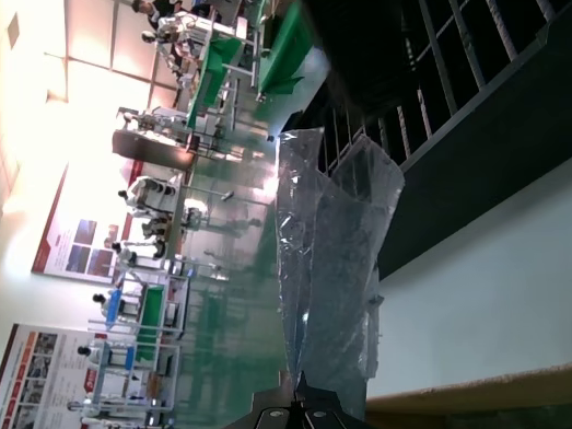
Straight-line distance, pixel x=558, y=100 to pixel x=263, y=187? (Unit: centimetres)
412.9

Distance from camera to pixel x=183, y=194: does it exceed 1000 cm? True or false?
False.

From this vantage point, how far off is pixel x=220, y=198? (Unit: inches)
242.8

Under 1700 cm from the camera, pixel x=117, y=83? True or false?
True.

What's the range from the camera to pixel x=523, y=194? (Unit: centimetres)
50.4

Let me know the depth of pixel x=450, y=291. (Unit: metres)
0.575

